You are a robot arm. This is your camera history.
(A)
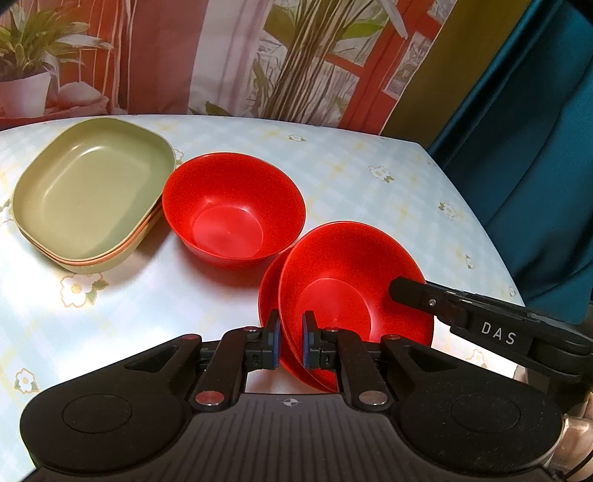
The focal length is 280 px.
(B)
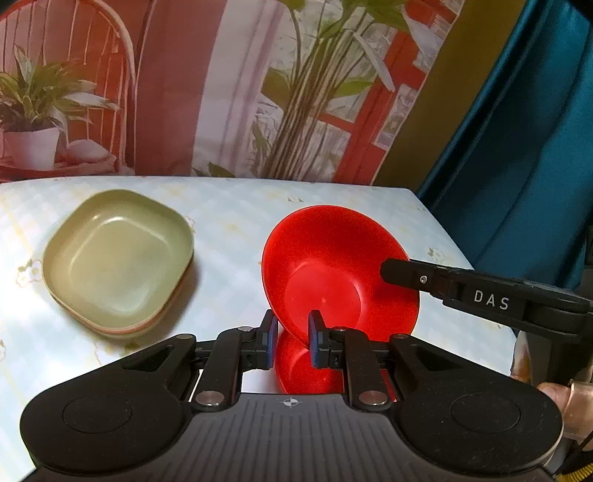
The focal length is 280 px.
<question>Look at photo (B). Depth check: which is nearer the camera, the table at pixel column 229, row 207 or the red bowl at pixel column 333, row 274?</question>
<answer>red bowl</answer>
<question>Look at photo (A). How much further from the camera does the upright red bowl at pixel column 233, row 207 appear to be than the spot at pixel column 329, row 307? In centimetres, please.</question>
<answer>6.0</answer>
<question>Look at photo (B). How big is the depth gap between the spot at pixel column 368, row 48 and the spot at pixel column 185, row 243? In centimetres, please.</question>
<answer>10.7</answer>
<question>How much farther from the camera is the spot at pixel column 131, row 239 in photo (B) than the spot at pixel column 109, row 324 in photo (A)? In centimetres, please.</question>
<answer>8.7</answer>
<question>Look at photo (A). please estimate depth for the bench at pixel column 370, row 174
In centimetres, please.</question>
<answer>38.6</answer>
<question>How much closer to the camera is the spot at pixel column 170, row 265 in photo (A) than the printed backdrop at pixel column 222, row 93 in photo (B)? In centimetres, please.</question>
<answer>16.6</answer>
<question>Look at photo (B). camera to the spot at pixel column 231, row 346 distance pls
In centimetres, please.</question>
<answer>8.6</answer>
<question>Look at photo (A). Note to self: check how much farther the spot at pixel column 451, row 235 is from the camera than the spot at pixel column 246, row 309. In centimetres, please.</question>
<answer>17.2</answer>
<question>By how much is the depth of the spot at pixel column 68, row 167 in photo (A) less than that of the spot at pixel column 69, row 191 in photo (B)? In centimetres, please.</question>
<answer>10.6</answer>
